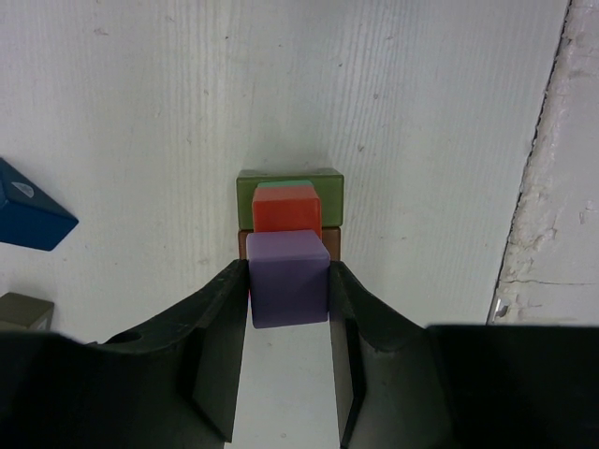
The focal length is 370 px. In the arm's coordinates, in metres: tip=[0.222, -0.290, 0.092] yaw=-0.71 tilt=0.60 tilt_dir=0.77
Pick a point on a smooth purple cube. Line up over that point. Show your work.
Smooth purple cube: at (288, 292)
Where the gripper would land: (285, 287)
Gap right in the picture ≈ 0.002 m
Gap up in the picture ≈ 0.001 m
Picture right, in the arm's axes = (cos(yaw), sin(yaw)) = (cos(-0.71), sin(-0.71)) = (0.758, -0.652)
Picture up, in the arm's axes = (-sin(yaw), cos(yaw)) = (0.652, 0.758)
Move = gap right × picture right + gap up × picture up = 0.002 × (0.758, -0.652) + 0.001 × (0.652, 0.758) = (0.002, -0.001) m
Goal = tip + move = (0.222, -0.290) + (0.002, -0.001) = (0.224, -0.291) m
Length of the move = √(0.002² + (-0.001)²) = 0.002 m
Lined up already (within 0.02 m)? 0.002 < 0.02, so yes
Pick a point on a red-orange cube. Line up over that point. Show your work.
Red-orange cube: at (287, 208)
Where the gripper would land: (285, 287)
Gap right in the picture ≈ 0.002 m
Gap up in the picture ≈ 0.030 m
Picture right, in the arm's axes = (cos(yaw), sin(yaw)) = (cos(-0.71), sin(-0.71)) = (0.758, -0.652)
Picture up, in the arm's axes = (-sin(yaw), cos(yaw)) = (0.652, 0.758)
Move = gap right × picture right + gap up × picture up = 0.002 × (0.758, -0.652) + 0.030 × (0.652, 0.758) = (0.021, 0.021) m
Goal = tip + move = (0.222, -0.290) + (0.021, 0.021) = (0.243, -0.269) m
Length of the move = √(0.021² + 0.021²) = 0.030 m
Lined up already (within 0.02 m)? 0.030 ≥ 0.02, so no
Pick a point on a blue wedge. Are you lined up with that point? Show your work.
Blue wedge: at (28, 217)
Where the gripper would land: (285, 287)
Gap right in the picture ≈ -0.143 m
Gap up in the picture ≈ 0.014 m
Picture right, in the arm's axes = (cos(yaw), sin(yaw)) = (cos(-0.71), sin(-0.71)) = (0.758, -0.652)
Picture up, in the arm's axes = (-sin(yaw), cos(yaw)) = (0.652, 0.758)
Move = gap right × picture right + gap up × picture up = -0.143 × (0.758, -0.652) + 0.014 × (0.652, 0.758) = (-0.099, 0.104) m
Goal = tip + move = (0.222, -0.290) + (-0.099, 0.104) = (0.123, -0.186) m
Length of the move = √((-0.099)² + 0.104²) = 0.144 m
Lined up (within 0.02 m)? 0.144 ≥ 0.02, so no
